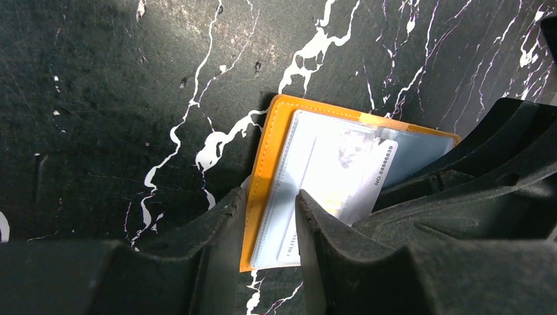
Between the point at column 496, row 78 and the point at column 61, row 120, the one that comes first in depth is the point at column 61, row 120.
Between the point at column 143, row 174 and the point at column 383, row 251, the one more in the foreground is the point at column 383, row 251.
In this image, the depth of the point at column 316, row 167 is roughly 15.4cm.
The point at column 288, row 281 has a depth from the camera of 19.3cm.
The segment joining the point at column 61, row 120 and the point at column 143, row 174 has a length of 3.6cm.
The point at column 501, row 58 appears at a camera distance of 20.6cm.
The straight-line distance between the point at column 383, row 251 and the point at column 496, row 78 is 21.8cm.
